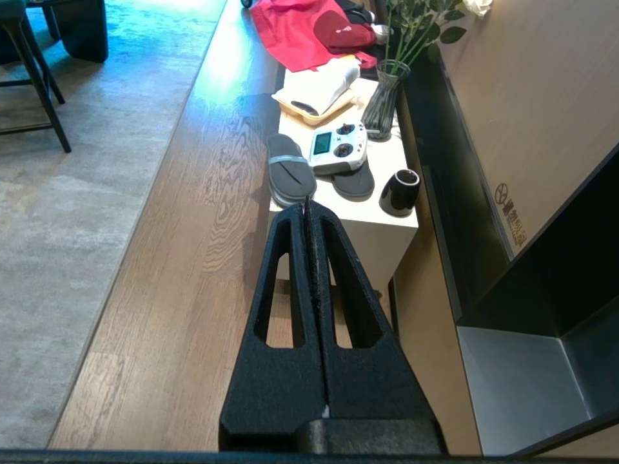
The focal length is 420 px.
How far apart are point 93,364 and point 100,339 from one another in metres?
0.073

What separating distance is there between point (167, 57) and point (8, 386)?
5.918 ft

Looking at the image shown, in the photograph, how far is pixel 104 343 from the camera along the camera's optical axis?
3.760 feet

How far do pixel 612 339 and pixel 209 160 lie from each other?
4.669ft

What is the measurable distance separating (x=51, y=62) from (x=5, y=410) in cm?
178.9

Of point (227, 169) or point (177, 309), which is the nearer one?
point (177, 309)

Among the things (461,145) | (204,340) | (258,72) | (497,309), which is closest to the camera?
(497,309)

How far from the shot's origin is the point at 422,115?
1295 mm

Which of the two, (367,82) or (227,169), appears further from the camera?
(227,169)

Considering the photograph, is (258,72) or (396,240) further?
(258,72)

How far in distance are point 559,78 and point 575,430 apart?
57.1 cm

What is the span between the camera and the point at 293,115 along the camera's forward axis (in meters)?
1.302

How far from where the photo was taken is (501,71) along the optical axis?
35.88 inches

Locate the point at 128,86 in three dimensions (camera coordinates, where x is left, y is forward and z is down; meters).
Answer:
(0.898, 1.967, -0.721)

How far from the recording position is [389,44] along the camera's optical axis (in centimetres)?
119.8

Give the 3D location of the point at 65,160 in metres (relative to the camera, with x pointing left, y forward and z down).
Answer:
(0.986, 1.578, -0.289)

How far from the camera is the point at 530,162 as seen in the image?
2.606 ft

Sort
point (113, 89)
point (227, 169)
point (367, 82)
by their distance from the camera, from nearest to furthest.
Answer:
point (367, 82)
point (227, 169)
point (113, 89)

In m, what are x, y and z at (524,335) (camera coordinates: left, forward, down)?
(-0.476, 0.968, 0.231)

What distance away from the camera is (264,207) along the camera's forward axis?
1589mm

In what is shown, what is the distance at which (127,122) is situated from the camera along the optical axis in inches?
70.47

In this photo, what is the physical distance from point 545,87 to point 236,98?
1536 mm

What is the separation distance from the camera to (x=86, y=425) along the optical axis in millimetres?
1004
